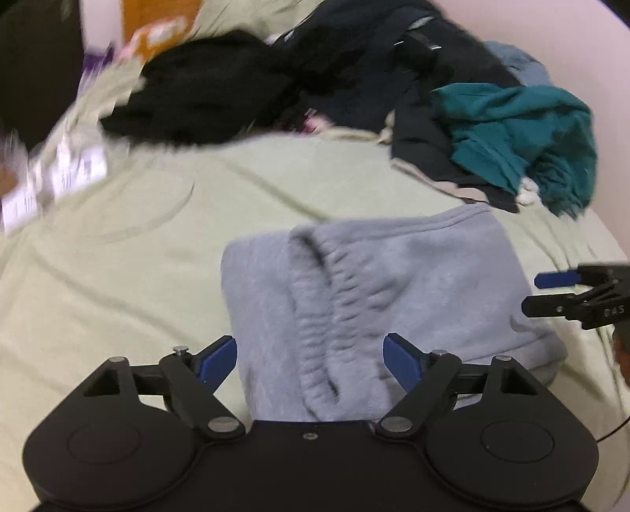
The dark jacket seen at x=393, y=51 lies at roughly 17.4 inches from the camera.
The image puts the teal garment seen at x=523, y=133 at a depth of 16.7 inches.
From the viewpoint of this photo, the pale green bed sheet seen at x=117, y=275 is 10.7 inches away.
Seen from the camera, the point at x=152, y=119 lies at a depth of 15.5 inches.
